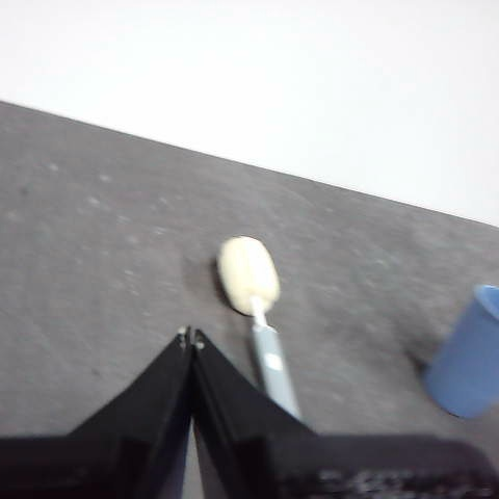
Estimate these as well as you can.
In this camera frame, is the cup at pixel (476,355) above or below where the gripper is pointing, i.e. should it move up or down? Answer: Down in the wrist-cam view.
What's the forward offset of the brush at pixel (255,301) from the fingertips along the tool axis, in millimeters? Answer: The brush at pixel (255,301): 279 mm.
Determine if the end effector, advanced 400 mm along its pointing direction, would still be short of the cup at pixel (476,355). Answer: no
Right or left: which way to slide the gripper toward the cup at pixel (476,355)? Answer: Confirmed: right.
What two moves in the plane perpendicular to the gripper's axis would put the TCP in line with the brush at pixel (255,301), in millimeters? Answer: The gripper should go 60 mm to the right and 127 mm down.
